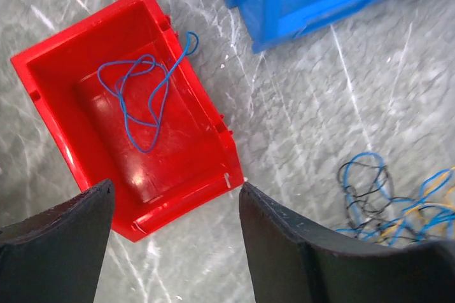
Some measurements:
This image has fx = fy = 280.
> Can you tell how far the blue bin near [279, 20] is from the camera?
232 mm
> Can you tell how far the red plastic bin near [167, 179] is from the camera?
286 mm
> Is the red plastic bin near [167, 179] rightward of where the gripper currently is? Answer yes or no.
no
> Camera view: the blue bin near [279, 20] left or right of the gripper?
right
